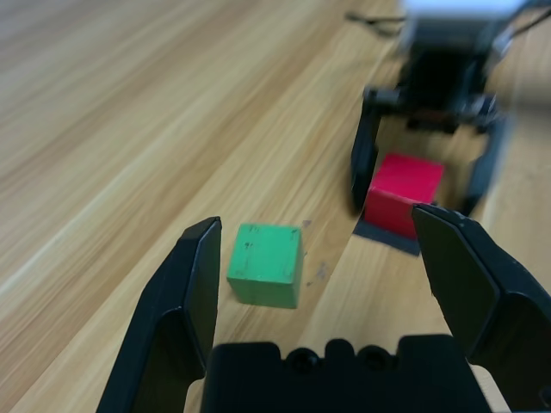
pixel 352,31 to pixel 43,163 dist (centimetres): 39
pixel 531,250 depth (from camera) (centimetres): 23
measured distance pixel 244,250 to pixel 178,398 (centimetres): 13
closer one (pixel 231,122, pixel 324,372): pixel 324,372
